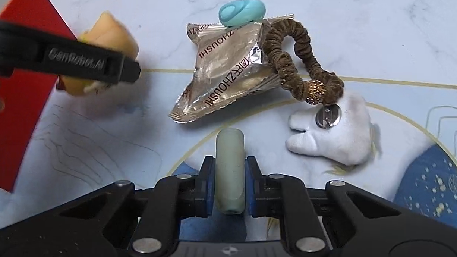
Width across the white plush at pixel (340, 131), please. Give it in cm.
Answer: 3.9 cm
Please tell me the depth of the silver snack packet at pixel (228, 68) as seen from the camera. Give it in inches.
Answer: 7.6 in
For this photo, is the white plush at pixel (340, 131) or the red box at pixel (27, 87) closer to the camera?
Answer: The white plush
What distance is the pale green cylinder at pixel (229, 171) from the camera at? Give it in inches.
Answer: 5.0 in
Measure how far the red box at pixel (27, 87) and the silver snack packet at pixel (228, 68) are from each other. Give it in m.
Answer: 0.226 m
